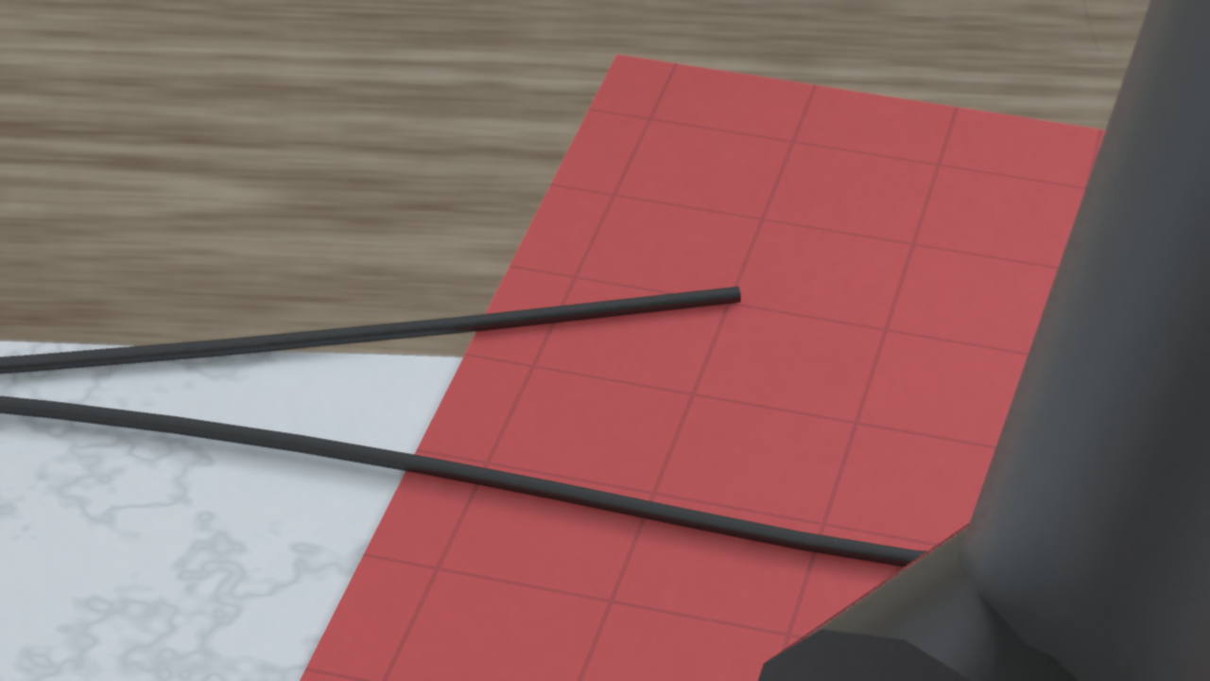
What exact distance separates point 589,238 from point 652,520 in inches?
3.48

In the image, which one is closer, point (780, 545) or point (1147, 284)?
point (1147, 284)

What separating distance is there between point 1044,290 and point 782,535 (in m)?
0.097

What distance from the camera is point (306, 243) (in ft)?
3.288

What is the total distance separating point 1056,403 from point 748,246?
32.1 cm

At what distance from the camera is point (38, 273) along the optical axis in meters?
1.011

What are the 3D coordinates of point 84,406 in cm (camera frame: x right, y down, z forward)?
(-9.3, 1.2, 55.8)

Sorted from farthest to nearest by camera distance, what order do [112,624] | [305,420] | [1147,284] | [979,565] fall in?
[305,420], [112,624], [979,565], [1147,284]

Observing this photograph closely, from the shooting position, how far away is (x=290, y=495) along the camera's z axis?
546mm

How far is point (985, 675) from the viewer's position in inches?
11.89

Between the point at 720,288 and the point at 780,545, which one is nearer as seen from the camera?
the point at 780,545

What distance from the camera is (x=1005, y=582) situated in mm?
307

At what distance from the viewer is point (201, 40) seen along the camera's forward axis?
37.76 inches

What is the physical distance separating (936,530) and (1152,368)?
26.5cm

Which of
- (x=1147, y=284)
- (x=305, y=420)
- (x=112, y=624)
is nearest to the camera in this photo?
(x=1147, y=284)

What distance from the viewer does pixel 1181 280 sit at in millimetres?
272

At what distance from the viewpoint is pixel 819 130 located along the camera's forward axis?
2.128 ft

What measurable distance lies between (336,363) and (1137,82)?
0.319 metres

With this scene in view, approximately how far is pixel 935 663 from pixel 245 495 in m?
0.259

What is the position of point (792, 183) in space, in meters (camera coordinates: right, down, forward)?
(0.038, -0.032, 0.631)

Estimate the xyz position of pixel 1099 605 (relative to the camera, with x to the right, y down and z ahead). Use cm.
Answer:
(4.7, 2.5, 29.7)

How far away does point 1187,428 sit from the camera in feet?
0.918

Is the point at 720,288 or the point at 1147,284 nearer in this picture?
the point at 1147,284
